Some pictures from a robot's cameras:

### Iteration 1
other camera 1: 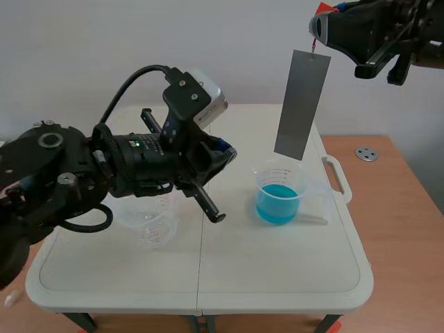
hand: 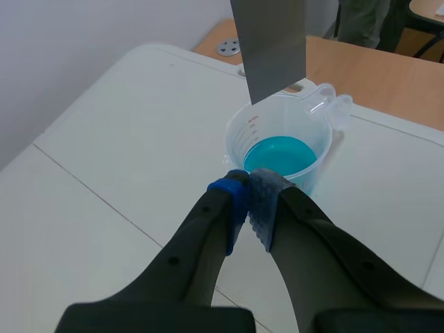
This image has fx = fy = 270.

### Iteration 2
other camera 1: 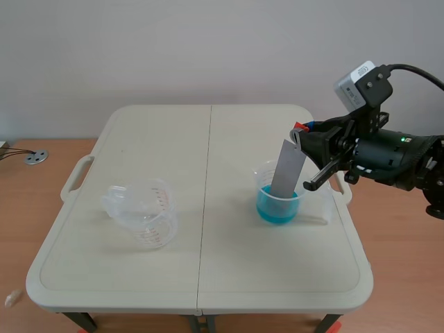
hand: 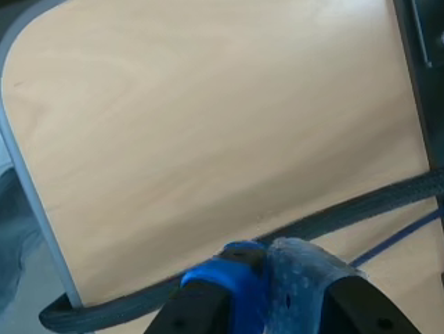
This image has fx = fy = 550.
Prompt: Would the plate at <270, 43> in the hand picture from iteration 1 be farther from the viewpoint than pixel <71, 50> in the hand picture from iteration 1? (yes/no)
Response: No

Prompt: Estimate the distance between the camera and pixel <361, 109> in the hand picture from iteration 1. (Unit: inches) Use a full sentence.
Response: Seen from the camera, pixel <361, 109> in the hand picture from iteration 1 lies at a depth of 13.0 in.

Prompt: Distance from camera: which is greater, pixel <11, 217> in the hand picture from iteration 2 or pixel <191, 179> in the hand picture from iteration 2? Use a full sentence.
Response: Looking at pixel <11, 217> in the hand picture from iteration 2 and pixel <191, 179> in the hand picture from iteration 2, the one further back is pixel <11, 217> in the hand picture from iteration 2.

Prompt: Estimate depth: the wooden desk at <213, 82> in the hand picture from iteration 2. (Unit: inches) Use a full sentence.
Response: From the lens, the wooden desk at <213, 82> in the hand picture from iteration 2 is about 13.2 in away.

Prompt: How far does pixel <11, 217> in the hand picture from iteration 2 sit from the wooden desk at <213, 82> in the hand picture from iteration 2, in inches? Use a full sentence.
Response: Measured in 3D, the distance from the wooden desk at <213, 82> in the hand picture from iteration 2 to pixel <11, 217> in the hand picture from iteration 2 is 24.6 in.

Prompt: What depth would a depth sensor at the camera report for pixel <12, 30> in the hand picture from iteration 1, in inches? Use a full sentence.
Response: Pixel <12, 30> in the hand picture from iteration 1 lies at roughly 18.3 in from the camera.

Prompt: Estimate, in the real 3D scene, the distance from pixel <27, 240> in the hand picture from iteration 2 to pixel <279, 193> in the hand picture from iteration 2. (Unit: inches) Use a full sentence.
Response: distance from pixel <27, 240> in the hand picture from iteration 2 to pixel <279, 193> in the hand picture from iteration 2 is roughly 25.9 in

